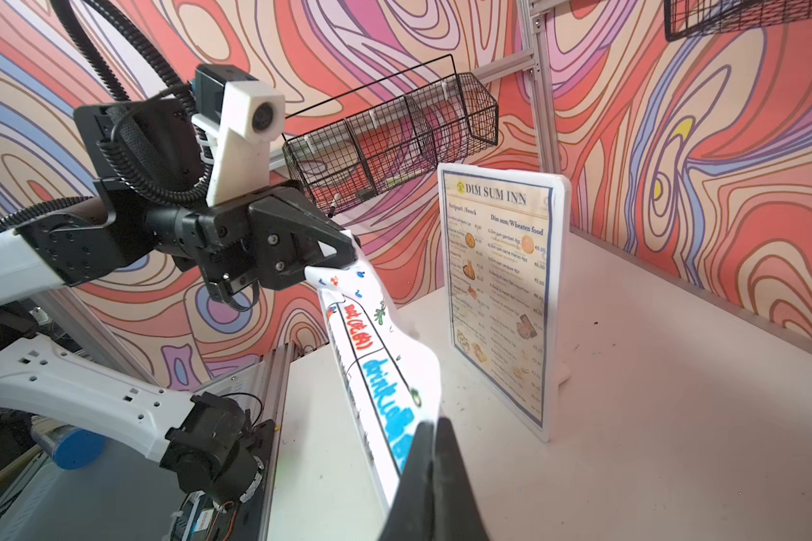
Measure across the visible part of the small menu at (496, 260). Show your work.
Actual span ≈ 29.0 cm
Edges: (496, 171), (496, 385)
Span in pixels = 385 - 171 = 214 px
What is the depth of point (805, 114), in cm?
36.6
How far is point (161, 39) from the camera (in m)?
0.516
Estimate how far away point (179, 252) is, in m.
0.265
